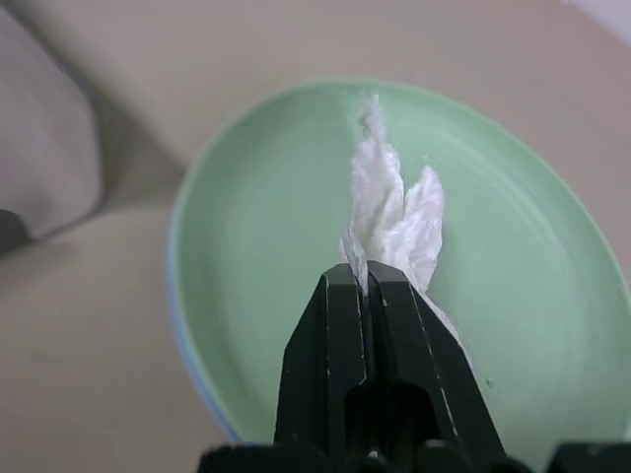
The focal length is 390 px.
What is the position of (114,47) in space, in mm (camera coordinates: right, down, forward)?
(-109, -106, 216)

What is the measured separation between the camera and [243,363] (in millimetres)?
133

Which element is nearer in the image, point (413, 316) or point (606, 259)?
point (413, 316)

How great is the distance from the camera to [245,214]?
0.540 ft

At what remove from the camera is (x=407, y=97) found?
0.219 m

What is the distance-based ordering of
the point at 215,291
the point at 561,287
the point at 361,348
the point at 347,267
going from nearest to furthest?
the point at 361,348 → the point at 347,267 → the point at 215,291 → the point at 561,287

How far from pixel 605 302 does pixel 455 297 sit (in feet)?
0.308

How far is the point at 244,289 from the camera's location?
0.486ft

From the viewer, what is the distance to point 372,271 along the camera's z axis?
85mm

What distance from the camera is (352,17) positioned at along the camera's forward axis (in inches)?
12.19

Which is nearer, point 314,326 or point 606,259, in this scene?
point 314,326

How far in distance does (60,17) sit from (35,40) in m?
0.025

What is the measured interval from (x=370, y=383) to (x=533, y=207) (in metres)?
0.202

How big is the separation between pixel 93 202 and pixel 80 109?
56 mm

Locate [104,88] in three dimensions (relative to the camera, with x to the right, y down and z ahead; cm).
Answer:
(-10.5, -7.6, 19.8)

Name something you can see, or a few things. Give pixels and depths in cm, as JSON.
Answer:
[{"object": "crumpled tissue", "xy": [392, 217], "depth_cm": 11.8}]

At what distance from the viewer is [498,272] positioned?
0.637ft

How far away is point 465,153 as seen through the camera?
22.1 centimetres
